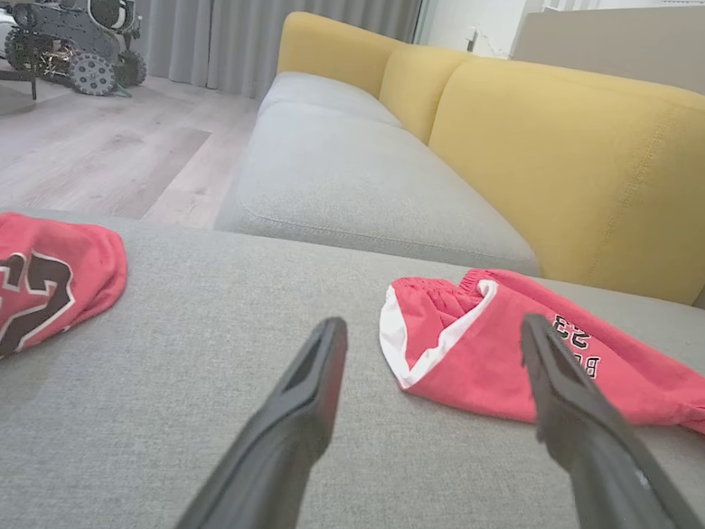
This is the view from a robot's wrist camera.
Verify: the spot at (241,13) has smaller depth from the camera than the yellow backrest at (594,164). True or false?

False.

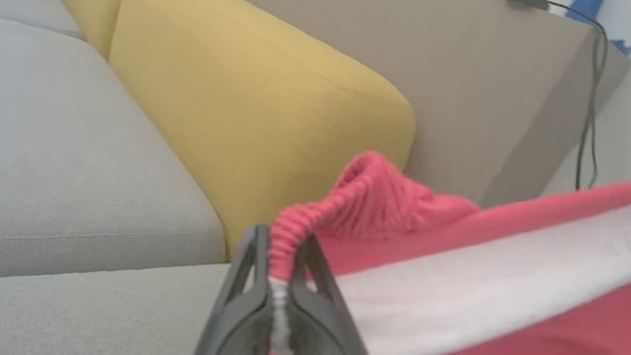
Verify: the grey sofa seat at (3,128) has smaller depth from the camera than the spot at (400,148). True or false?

True.

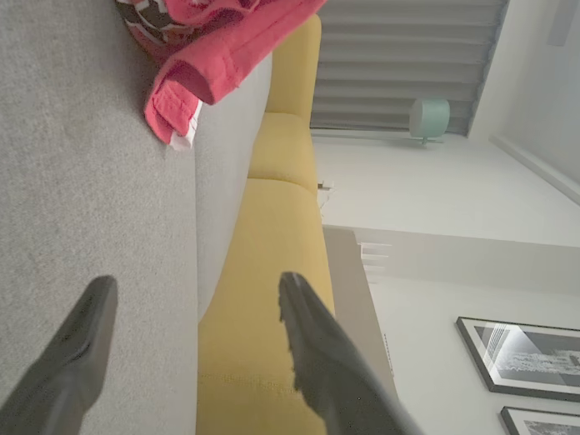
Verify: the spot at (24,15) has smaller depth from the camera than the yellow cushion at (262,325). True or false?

True.

